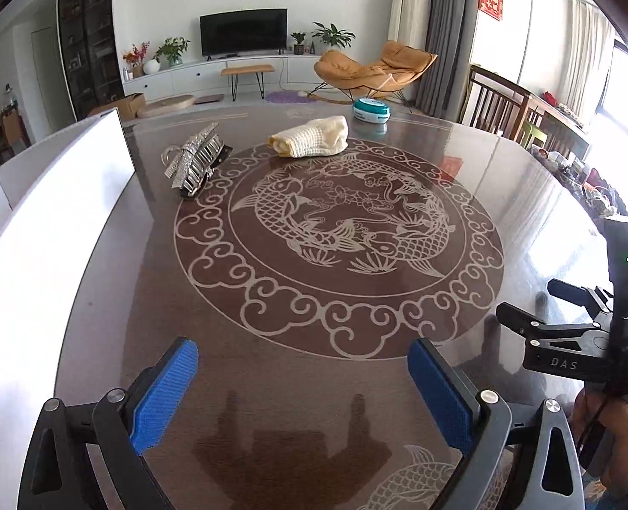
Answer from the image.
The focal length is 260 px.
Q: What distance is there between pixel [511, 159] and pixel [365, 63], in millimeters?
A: 2626
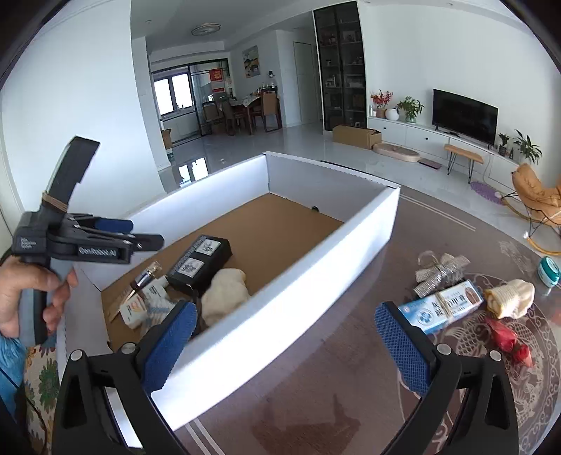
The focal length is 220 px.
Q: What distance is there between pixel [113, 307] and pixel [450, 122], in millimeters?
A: 3206
